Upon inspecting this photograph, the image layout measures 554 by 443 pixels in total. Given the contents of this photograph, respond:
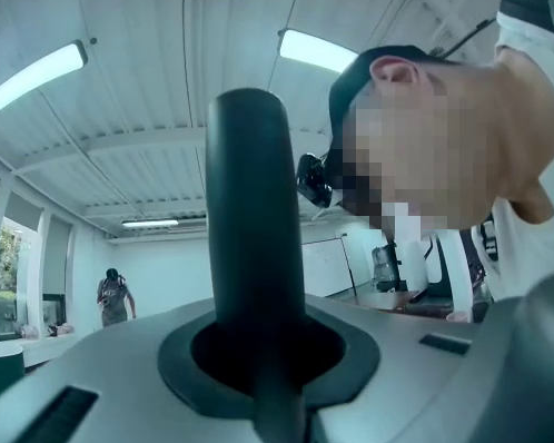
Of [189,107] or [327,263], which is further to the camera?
[327,263]

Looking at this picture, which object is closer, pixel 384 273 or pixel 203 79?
pixel 203 79

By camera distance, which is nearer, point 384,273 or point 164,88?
point 164,88

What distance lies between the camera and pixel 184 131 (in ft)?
4.67

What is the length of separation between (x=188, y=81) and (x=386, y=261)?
4.71 meters

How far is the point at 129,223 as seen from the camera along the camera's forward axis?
2.56 meters

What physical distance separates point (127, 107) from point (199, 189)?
176.1 cm

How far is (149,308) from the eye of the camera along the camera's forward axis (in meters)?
3.19

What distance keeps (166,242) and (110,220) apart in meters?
1.47

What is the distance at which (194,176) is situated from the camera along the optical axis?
2.28 metres

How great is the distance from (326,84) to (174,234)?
409.9 centimetres

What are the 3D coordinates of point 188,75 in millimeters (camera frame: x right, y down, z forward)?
(-689, -1174, 957)

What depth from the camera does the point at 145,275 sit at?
3.39 metres

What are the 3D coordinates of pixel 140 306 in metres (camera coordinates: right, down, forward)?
(-3.265, 2.146, 3.124)

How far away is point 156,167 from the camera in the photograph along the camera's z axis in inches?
74.04

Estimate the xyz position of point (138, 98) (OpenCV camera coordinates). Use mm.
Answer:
(-1197, -1074, 967)

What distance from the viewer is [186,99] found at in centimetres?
115.9

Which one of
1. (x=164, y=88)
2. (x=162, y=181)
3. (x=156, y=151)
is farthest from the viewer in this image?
(x=162, y=181)

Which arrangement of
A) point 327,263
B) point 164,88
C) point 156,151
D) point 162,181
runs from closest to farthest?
1. point 164,88
2. point 156,151
3. point 162,181
4. point 327,263

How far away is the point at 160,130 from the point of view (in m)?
1.35

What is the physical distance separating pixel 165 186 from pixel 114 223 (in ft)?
7.03

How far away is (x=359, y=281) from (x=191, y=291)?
503.2 cm

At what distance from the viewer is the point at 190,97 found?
3.788ft
